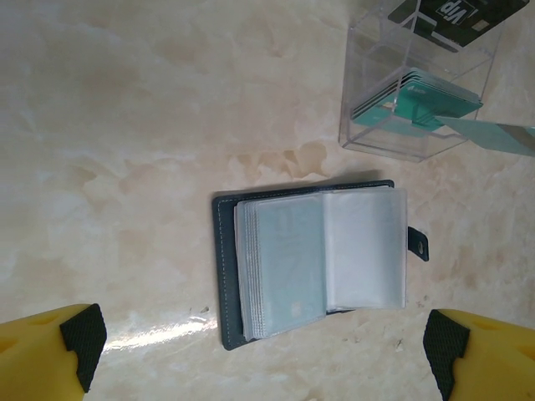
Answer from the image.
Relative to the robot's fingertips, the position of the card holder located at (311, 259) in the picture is higher.
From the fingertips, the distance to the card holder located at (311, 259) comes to 15.0cm.
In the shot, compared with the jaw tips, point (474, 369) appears lower.
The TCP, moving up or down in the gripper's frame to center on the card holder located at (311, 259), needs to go 7.0cm down.
